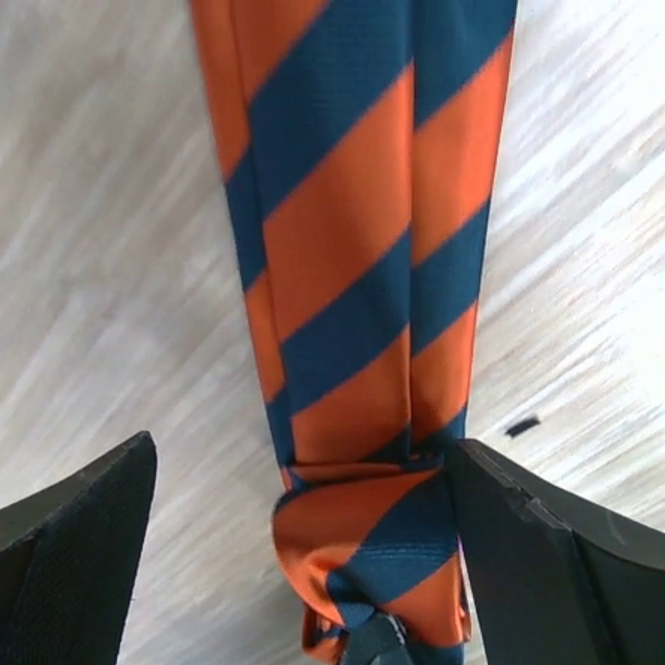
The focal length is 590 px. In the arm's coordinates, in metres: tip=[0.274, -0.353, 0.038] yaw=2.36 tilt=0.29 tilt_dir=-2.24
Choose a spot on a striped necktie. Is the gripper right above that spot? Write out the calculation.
Striped necktie: at (356, 108)
Where the gripper would land: (307, 418)
Offset right in the image ~ 0.009 m
Offset up in the image ~ 0.076 m
Image right, in the arm's axes = (cos(yaw), sin(yaw)) = (cos(2.36), sin(2.36)) = (-0.710, 0.704)
Image up, in the arm's axes = (-sin(yaw), cos(yaw)) = (-0.704, -0.710)
Move = offset right * image right + offset up * image up = 0.009 * (-0.710, 0.704) + 0.076 * (-0.704, -0.710) = (-0.060, -0.048) m
New position = tip + move = (0.274, -0.353) + (-0.060, -0.048) = (0.214, -0.401) m
Distance to move = sqrt((-0.060)**2 + (-0.048)**2) = 0.077 m
Lined up (within 0.02 m)? 0.077 >= 0.02, so no
